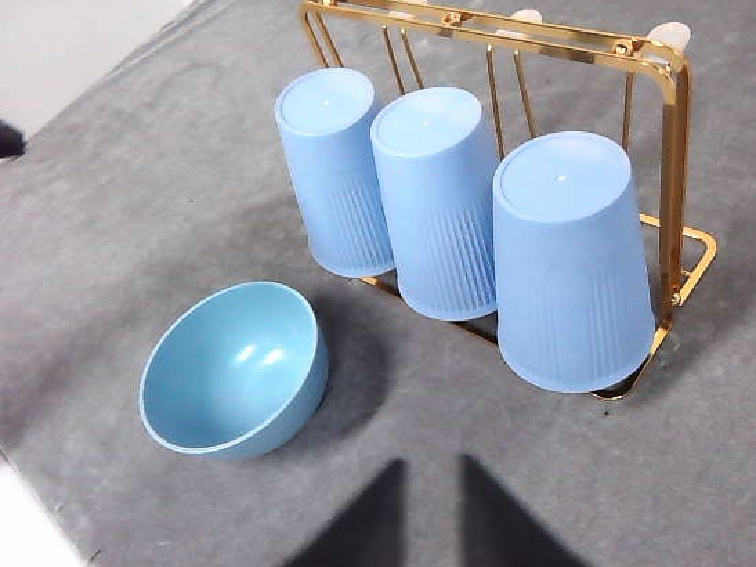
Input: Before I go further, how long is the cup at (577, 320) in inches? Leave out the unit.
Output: 4.9
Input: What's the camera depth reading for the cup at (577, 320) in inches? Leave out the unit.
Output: 11.0
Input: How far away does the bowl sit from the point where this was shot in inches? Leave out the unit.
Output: 16.9
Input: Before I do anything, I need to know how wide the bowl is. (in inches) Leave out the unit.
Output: 4.7
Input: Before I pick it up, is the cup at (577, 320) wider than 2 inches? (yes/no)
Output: Yes
